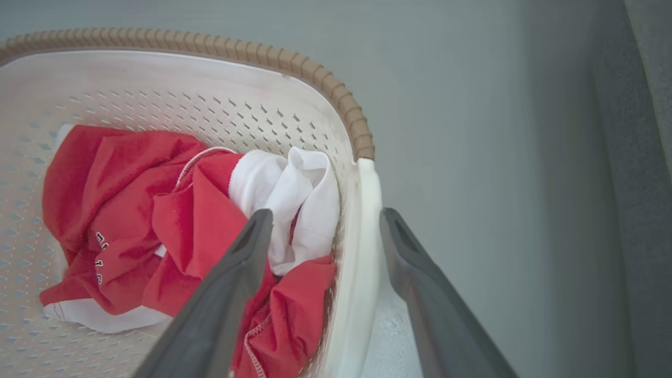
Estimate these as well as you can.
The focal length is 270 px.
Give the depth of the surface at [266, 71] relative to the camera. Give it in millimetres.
177 millimetres
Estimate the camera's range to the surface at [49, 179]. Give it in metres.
0.20 metres
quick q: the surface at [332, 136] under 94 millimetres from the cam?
no
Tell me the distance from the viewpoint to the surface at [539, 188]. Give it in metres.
0.24 metres
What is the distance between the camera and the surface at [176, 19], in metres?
0.35 metres
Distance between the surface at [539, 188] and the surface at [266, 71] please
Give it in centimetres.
25 centimetres
